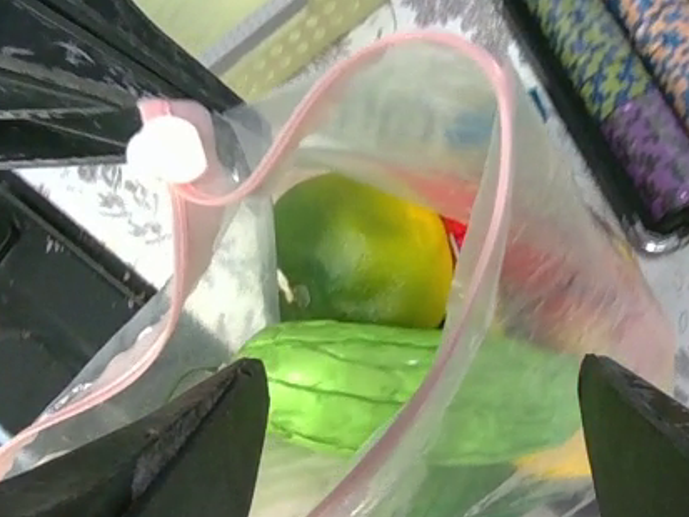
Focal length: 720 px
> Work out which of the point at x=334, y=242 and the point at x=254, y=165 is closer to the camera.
point at x=254, y=165
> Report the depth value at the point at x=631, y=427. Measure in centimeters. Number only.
10.8
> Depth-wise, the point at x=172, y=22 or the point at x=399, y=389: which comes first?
point at x=399, y=389
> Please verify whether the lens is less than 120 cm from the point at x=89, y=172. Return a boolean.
True
